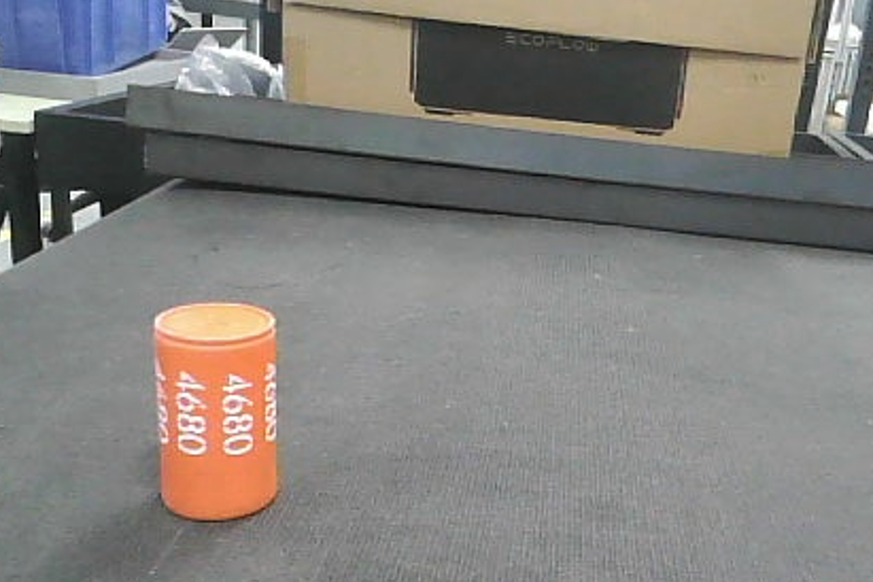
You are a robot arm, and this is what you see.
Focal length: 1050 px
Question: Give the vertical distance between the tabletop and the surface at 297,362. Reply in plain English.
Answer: It's 0.0 cm up.

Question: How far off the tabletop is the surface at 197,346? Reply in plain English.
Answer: Its height is 7.6 cm.

